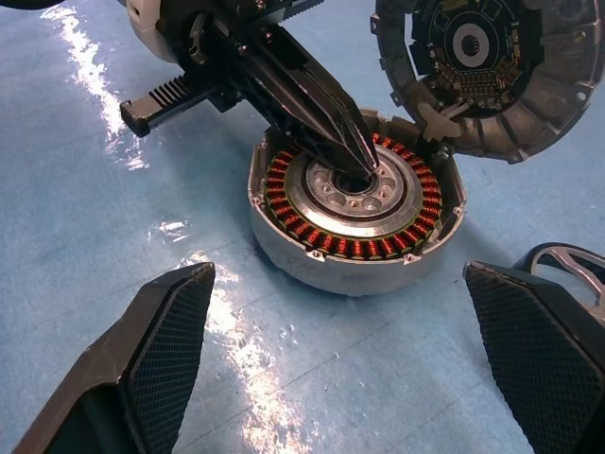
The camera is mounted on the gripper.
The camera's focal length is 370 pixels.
distance from point <411, 353> to point <451, 154> (cm)? Answer: 8.5
Ranking point <93, 373> and point <212, 382> by distance from the camera, which comes out farther? Answer: point <212, 382>
Determine the distance from point <368, 248> to point <212, 382>. Use cm. Answer: 7.9
Let me know the depth of point <451, 154>. Use cm. Answer: 15.9
